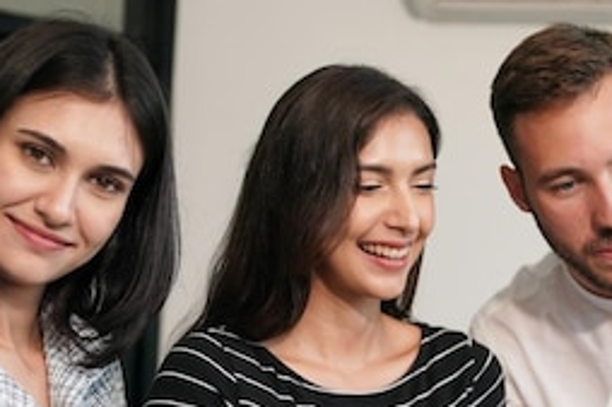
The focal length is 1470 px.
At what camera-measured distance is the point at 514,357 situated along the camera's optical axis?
6.17ft

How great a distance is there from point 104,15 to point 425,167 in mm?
2710

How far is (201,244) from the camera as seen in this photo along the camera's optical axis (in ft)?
12.9

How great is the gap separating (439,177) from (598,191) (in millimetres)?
2093

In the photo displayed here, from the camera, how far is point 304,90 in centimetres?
145

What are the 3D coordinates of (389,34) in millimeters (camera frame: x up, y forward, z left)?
(439, 3867, -219)

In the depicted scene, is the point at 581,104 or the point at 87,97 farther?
the point at 581,104

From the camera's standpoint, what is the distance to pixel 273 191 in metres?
1.44

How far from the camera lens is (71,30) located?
4.56 ft

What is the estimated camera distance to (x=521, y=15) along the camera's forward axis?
3.74 metres

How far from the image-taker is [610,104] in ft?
5.61

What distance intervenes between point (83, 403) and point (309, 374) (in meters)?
0.22

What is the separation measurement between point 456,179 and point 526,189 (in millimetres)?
2000

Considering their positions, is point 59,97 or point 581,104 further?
point 581,104

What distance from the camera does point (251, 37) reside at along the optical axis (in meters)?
3.98

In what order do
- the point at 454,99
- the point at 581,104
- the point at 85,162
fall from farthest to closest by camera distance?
the point at 454,99, the point at 581,104, the point at 85,162

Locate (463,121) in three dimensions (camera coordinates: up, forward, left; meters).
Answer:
(0.21, 3.79, -0.41)

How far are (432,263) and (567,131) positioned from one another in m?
2.11

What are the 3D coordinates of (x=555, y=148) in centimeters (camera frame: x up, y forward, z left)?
(7, 171, -29)

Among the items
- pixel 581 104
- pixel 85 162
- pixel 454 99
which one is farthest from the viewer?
pixel 454 99

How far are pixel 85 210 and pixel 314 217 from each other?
0.71 feet

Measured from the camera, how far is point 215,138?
400 cm

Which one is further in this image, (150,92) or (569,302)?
(569,302)
